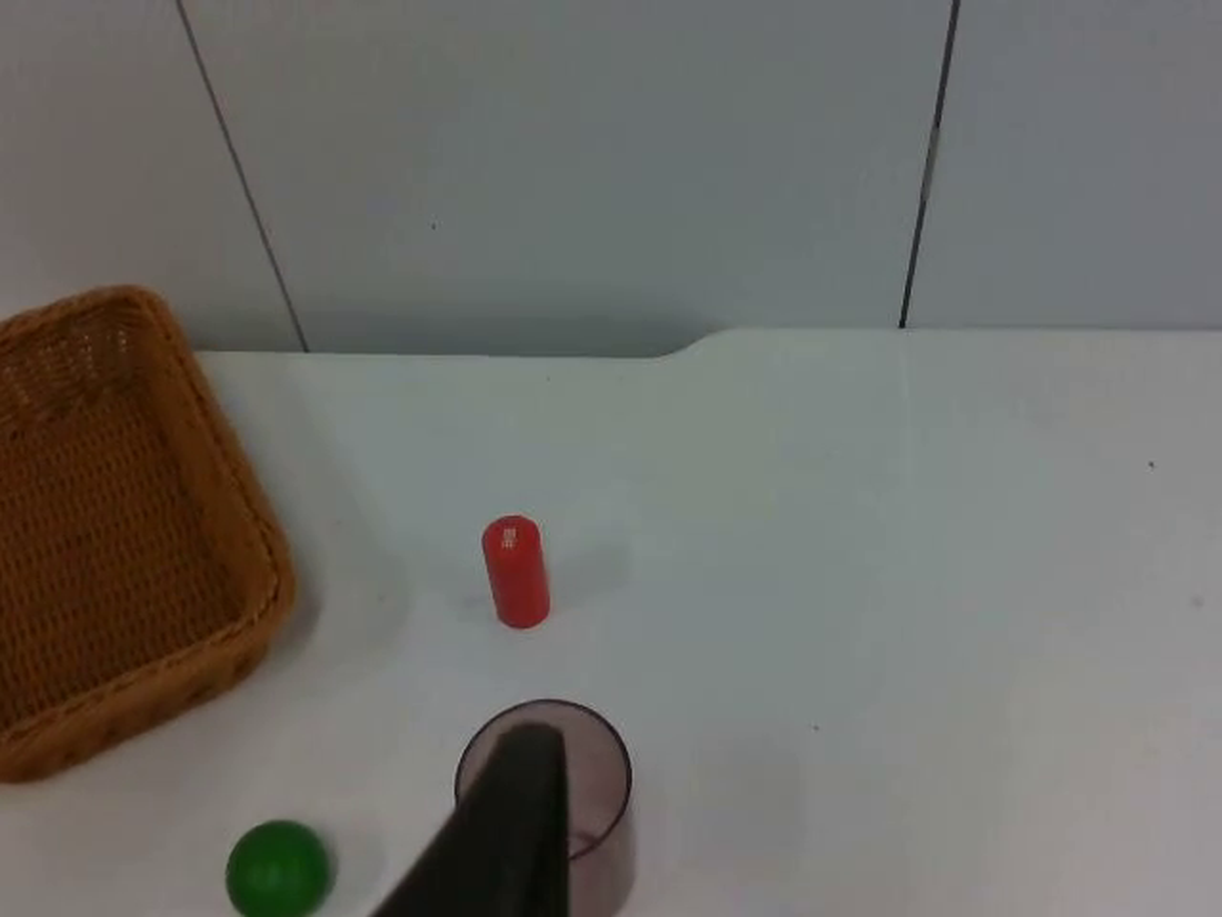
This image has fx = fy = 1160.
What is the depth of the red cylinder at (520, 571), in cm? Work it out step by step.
Real span ~ 2.7 cm
Opposite edges: (490, 577), (543, 567)
Span in the image = sqrt((543 - 490)**2 + (577 - 567)**2) = 54 px
Depth = focal length * real span / span in the image = 1160 * 2.7 / 54 = 58.0 cm
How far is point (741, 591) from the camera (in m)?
0.625
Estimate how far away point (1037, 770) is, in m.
0.547
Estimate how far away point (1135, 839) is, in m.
0.523
